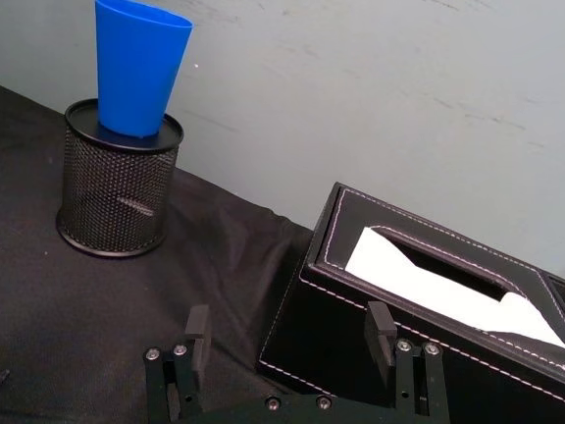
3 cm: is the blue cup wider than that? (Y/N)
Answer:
Y
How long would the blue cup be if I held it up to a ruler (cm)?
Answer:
9.4
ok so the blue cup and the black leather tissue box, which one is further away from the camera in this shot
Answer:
blue cup
